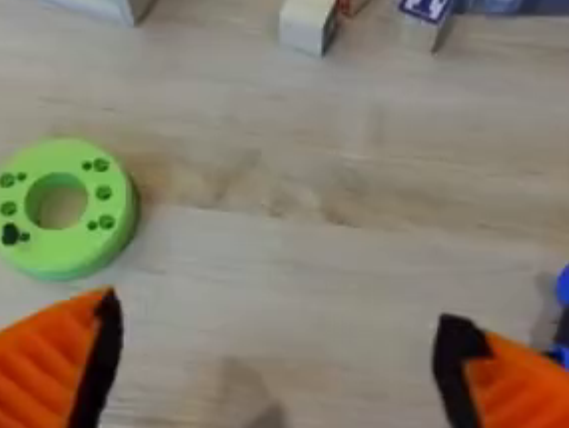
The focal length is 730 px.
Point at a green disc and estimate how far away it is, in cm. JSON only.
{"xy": [64, 253], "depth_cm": 42.4}
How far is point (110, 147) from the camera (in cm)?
46.8
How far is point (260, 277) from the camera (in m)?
0.436
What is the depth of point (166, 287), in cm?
43.5
